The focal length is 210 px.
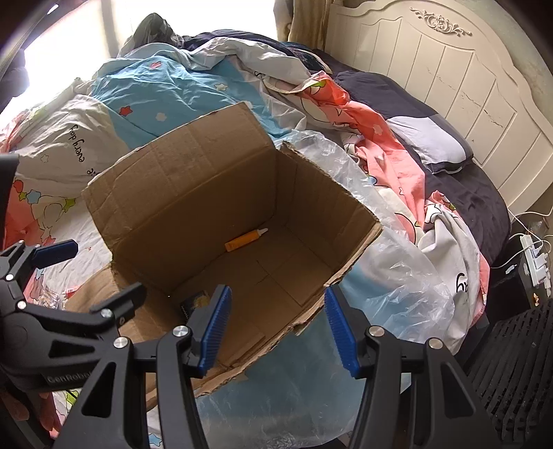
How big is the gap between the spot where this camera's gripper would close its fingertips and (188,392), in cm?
8.5

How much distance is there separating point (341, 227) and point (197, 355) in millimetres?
236

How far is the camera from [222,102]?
0.412m

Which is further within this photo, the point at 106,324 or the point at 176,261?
the point at 176,261

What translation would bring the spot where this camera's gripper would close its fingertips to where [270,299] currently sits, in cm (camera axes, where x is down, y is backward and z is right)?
(5.8, -18.2, -1.1)

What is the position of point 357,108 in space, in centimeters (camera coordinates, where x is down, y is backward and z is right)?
(-33.3, -45.4, 21.0)

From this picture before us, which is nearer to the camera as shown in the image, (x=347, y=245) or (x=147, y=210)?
(x=147, y=210)

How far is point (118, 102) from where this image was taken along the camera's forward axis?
0.319m

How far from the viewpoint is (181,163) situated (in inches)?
8.20

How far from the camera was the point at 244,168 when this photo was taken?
0.245 m

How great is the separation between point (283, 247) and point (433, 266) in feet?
0.799

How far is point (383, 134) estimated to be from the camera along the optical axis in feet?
1.553

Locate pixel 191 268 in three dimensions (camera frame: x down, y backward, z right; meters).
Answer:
(0.049, -0.306, -0.132)

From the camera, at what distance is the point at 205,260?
0.321 meters

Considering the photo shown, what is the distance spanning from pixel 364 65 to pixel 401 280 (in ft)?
4.084

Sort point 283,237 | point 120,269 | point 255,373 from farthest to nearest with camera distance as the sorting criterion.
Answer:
1. point 283,237
2. point 255,373
3. point 120,269

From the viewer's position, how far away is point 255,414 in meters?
0.192

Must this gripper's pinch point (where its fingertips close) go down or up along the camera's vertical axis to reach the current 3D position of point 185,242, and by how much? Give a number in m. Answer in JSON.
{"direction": "up", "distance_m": 0.028}

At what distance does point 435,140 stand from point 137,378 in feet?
2.702

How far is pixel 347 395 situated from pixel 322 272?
19.8 cm

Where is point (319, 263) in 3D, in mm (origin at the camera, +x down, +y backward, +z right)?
(44, -340, 69)

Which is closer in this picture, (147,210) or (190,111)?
(147,210)

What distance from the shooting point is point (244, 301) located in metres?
0.307

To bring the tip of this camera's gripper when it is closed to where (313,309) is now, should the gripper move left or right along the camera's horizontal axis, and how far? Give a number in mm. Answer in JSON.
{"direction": "right", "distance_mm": 27}

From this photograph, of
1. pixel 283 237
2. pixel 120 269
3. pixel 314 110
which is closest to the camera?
pixel 120 269

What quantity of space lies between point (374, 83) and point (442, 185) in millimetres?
527

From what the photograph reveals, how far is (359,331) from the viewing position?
0.080 m
